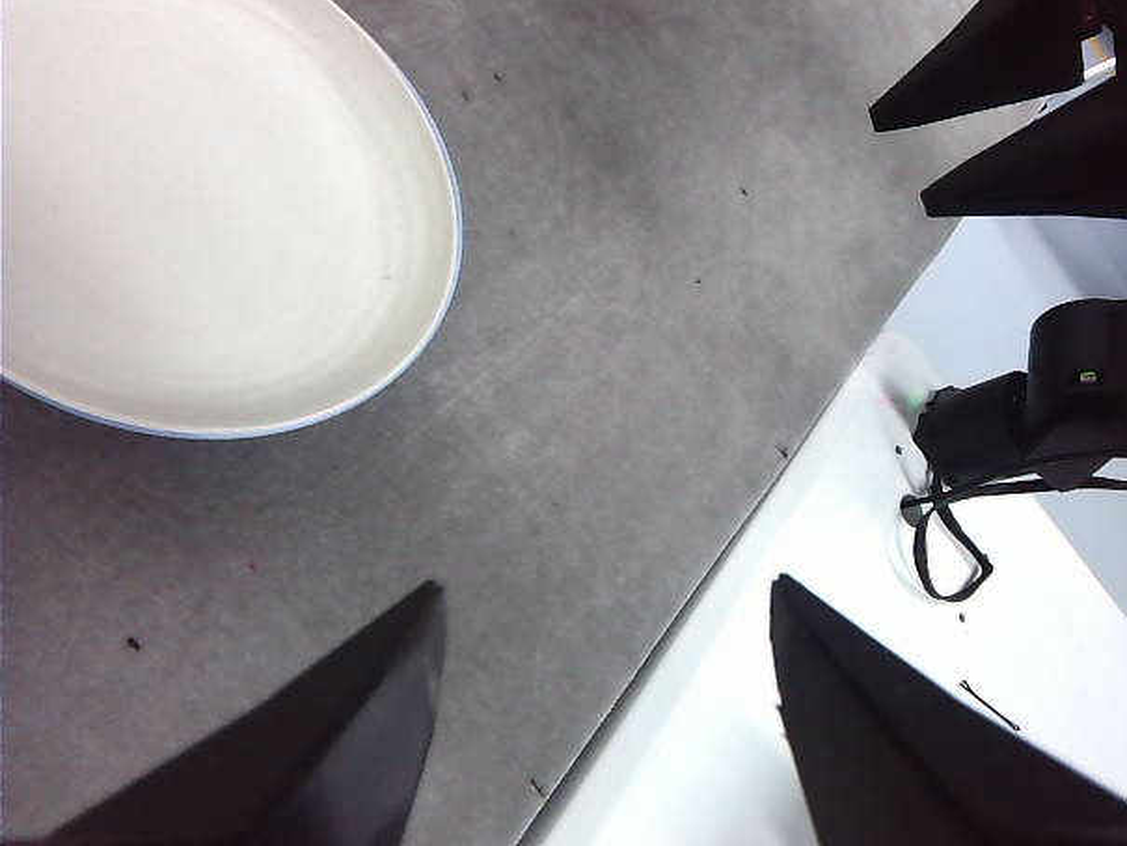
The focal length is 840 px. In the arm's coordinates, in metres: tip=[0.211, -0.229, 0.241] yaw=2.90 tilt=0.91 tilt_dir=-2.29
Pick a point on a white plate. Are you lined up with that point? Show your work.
White plate: pixel (196, 194)
Spot straight below the gripper: (298, 708)
Offset right in the image ≈ -0.066 m
Offset up in the image ≈ 0.174 m
Image right, in the arm's axes = (cos(yaw), sin(yaw)) = (cos(2.90), sin(2.90)) = (-0.971, 0.239)
Image up, in the arm's axes = (-sin(yaw), cos(yaw)) = (-0.239, -0.971)
Move = offset right × image right + offset up × image up = -0.066 × (-0.971, 0.239) + 0.174 × (-0.239, -0.971) = (0.023, -0.185) m
Goal = tip + move = (0.211, -0.229) + (0.023, -0.185) = (0.234, -0.414) m
Length of the move = √(0.023² + (-0.185)²) = 0.186 m
Lined up (within 0.02 m)? 0.186 ≥ 0.02, so no
